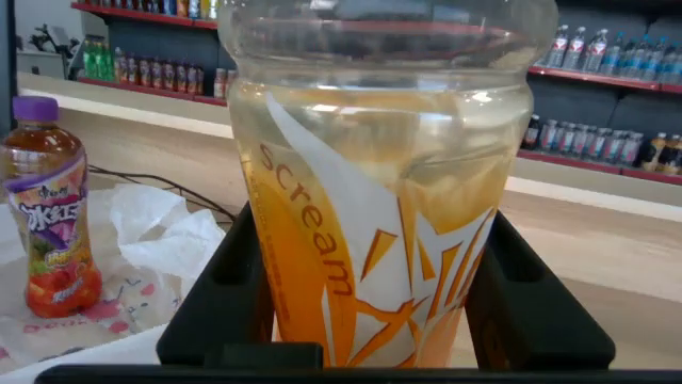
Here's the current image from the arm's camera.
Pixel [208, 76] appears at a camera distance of 213 cm.
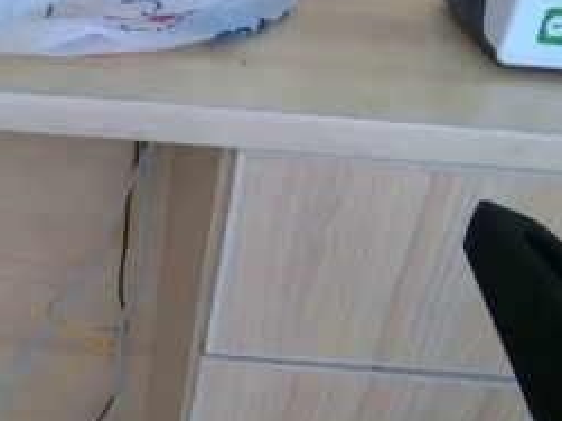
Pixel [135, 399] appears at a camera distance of 109 cm.
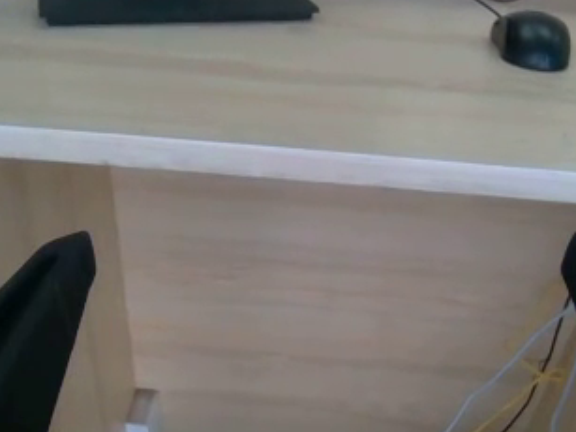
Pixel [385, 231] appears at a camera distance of 93 cm.
